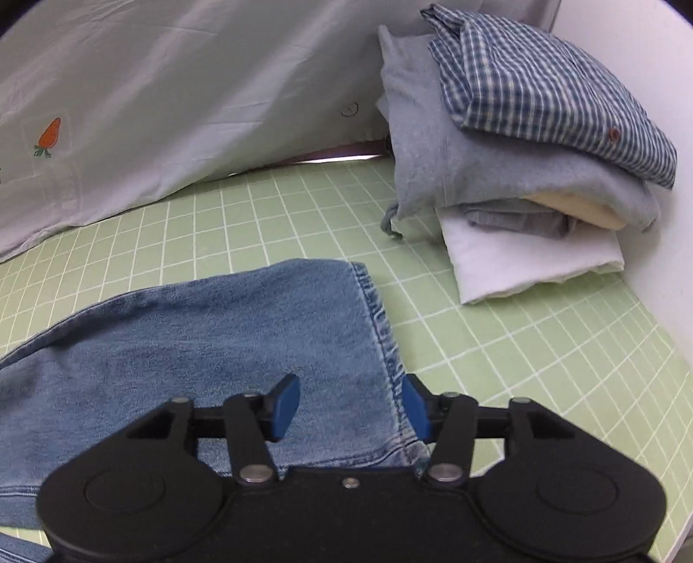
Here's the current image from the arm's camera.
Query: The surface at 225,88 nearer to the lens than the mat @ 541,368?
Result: no
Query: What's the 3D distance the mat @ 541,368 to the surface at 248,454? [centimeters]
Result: 27.9 centimeters
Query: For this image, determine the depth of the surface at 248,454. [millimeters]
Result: 61 millimeters
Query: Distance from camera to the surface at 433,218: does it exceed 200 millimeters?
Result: yes
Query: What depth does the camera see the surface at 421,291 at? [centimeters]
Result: 30.6 centimeters
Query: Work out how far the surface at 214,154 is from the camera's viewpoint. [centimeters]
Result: 35.7 centimeters
